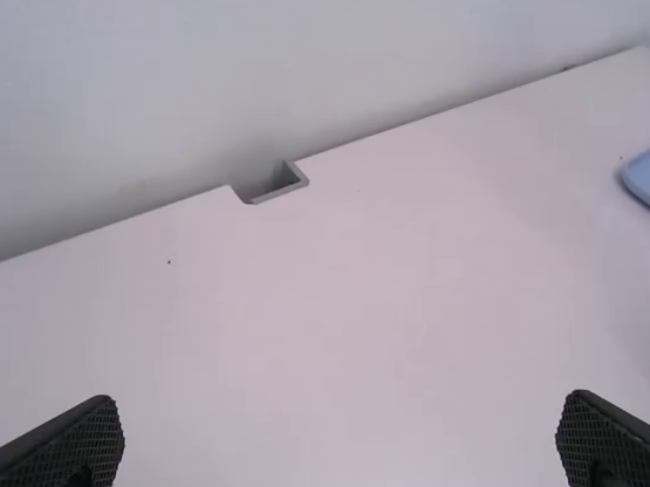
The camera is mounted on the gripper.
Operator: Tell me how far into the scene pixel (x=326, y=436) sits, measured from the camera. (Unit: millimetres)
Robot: 275mm
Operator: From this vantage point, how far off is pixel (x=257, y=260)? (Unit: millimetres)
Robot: 351mm
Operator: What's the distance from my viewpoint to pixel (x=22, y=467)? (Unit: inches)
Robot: 3in
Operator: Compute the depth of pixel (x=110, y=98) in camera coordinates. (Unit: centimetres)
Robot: 31cm
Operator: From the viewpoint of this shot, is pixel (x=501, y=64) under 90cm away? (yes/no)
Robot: Yes
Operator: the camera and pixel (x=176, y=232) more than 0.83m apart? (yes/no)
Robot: No
